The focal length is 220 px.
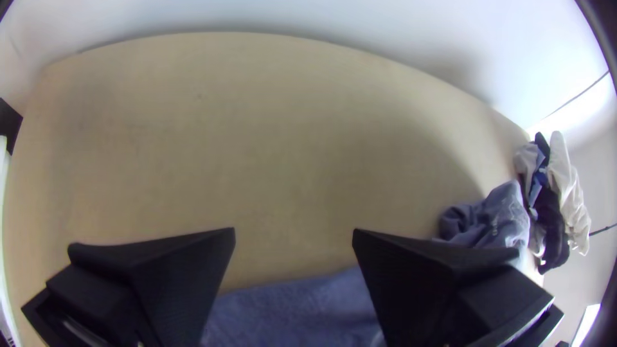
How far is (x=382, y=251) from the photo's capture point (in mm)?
80

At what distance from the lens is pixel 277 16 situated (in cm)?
31.9

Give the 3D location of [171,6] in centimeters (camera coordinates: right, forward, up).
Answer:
(-21.6, 26.1, 30.7)

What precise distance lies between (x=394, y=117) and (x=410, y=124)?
0.083 ft

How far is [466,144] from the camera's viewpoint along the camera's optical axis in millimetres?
262

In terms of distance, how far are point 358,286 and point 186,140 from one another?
0.687 ft

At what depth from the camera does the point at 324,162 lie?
209mm

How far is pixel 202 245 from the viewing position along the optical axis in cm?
7.5

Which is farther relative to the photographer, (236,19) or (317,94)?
(236,19)

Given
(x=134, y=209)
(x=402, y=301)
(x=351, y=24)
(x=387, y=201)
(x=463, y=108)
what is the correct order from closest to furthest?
(x=402, y=301) < (x=134, y=209) < (x=387, y=201) < (x=463, y=108) < (x=351, y=24)

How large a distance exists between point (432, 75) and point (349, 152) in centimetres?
42.6

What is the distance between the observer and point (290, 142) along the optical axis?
20.8 centimetres

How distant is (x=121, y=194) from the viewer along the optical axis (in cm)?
16.5

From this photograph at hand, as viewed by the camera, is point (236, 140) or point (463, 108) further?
point (463, 108)

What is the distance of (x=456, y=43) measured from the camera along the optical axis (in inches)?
12.33

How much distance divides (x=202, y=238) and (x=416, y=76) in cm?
35.0

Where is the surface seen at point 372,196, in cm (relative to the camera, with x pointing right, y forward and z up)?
(7.8, 20.8, -1.9)

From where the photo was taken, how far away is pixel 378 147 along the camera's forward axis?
0.225 metres

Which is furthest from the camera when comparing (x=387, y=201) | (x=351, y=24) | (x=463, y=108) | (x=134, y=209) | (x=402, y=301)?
(x=351, y=24)

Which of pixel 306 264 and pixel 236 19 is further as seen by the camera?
pixel 236 19

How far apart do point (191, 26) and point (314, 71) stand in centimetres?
28.3

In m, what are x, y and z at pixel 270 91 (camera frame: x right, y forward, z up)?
(-0.023, 0.220, 0.091)

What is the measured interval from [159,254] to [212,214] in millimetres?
129
